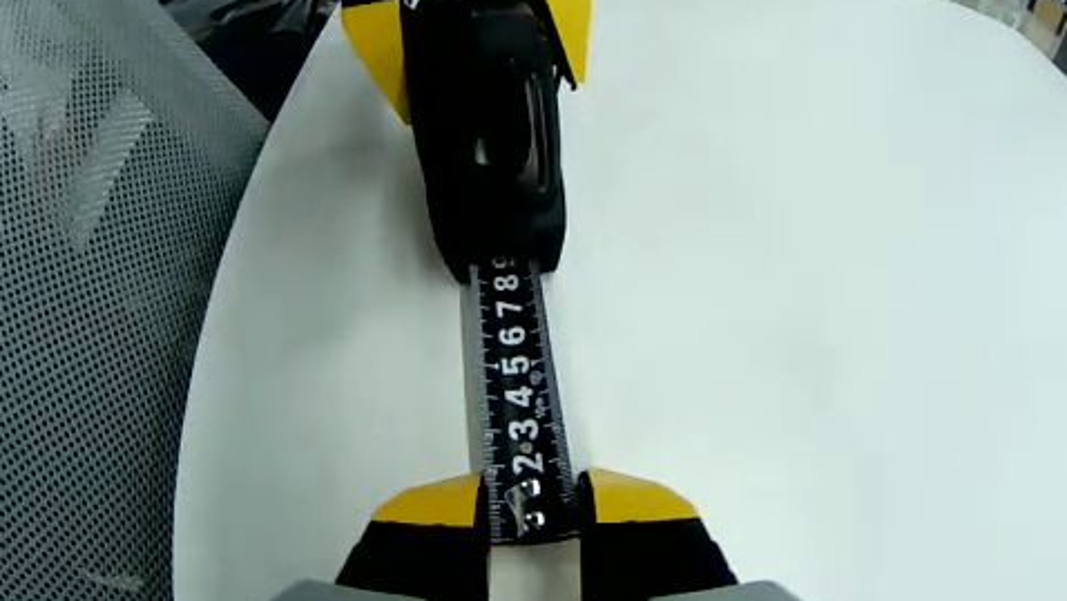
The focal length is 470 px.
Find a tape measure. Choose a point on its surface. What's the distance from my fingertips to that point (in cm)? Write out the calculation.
Where the fingertips would meet: pixel (553, 470), depth ≈ 12.5 cm
Tape measure: pixel (527, 472), depth ≈ 11.5 cm
Forward = object depth - fingertip depth = 11.5 - 12.5 = -1.0 cm
Right of the fingertips ≈ -0.7 cm
Down from the fingertips ≈ -0.5 cm
Straight-line distance = sqrt(forward^2 + right^2 + down^2) = sqrt((-1.0)^2 + (-0.7)^2 + (-0.5)^2) = 1.3 cm
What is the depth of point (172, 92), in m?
0.187
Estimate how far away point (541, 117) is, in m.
0.132
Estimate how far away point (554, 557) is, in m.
0.111
